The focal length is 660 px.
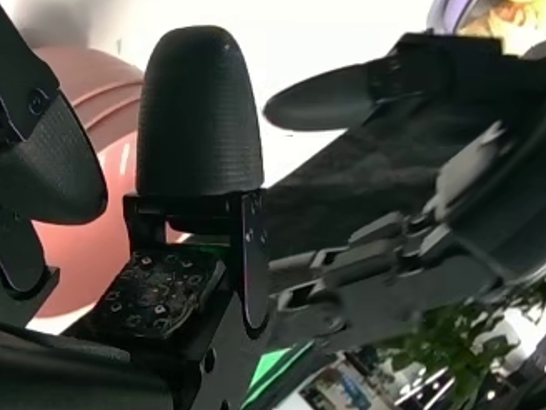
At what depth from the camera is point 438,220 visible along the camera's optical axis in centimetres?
24.2

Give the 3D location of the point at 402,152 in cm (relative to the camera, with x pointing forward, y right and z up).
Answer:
(110.6, 20.7, 8.5)

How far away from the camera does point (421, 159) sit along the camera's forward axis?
3.675 ft

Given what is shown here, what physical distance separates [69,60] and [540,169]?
0.17 meters

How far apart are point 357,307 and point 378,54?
0.48m

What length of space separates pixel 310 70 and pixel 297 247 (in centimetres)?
42.9

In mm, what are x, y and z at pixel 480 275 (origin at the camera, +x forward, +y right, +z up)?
(240, 72, -25)

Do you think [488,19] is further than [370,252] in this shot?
Yes

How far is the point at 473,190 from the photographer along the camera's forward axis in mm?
235

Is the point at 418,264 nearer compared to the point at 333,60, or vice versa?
the point at 418,264

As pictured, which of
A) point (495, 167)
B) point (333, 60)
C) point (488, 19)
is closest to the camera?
point (495, 167)

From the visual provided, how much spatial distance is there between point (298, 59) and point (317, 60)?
37mm

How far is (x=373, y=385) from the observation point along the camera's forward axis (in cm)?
541.4

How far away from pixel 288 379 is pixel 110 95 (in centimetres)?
121.5

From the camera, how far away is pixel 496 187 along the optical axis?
23.1 cm

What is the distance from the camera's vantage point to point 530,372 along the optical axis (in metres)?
5.69

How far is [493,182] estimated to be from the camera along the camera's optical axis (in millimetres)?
232

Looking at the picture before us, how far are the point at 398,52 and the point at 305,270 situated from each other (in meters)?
0.09

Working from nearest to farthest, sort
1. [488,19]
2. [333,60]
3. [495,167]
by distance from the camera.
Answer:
[495,167]
[333,60]
[488,19]

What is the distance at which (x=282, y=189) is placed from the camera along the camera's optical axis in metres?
0.98

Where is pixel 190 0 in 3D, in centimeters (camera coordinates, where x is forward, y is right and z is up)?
(36.3, -4.6, 11.3)

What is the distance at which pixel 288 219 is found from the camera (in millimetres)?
977
